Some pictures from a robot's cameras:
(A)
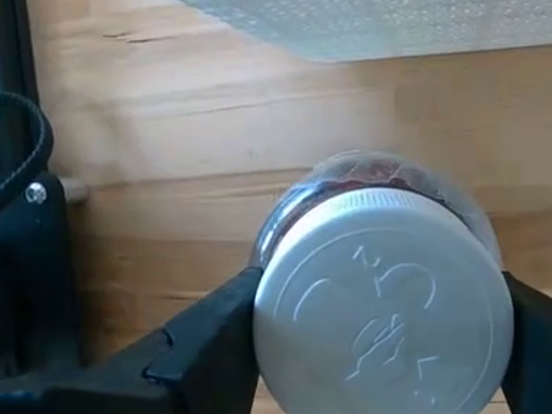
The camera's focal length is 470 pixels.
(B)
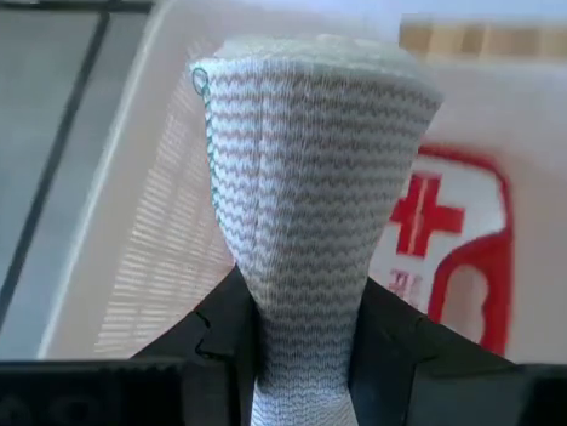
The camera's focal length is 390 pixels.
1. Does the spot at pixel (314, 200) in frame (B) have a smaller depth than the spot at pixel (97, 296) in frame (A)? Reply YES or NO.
YES.
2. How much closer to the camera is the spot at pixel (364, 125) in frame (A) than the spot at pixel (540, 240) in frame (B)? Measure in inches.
4.6 inches.
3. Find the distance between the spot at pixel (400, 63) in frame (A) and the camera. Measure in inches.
7.0 inches.
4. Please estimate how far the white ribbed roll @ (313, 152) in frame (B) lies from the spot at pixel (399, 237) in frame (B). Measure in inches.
7.8 inches.
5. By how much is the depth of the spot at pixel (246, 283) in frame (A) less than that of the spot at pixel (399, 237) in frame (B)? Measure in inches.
6.1 inches.
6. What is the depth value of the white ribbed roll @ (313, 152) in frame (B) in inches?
2.7 inches.
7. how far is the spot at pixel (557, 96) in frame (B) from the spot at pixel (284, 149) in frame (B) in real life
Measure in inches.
7.9 inches.
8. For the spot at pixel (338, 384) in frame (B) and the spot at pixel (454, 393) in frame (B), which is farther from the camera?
The spot at pixel (338, 384) in frame (B).
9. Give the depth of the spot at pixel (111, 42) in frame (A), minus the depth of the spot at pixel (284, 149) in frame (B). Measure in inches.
6.0 inches.
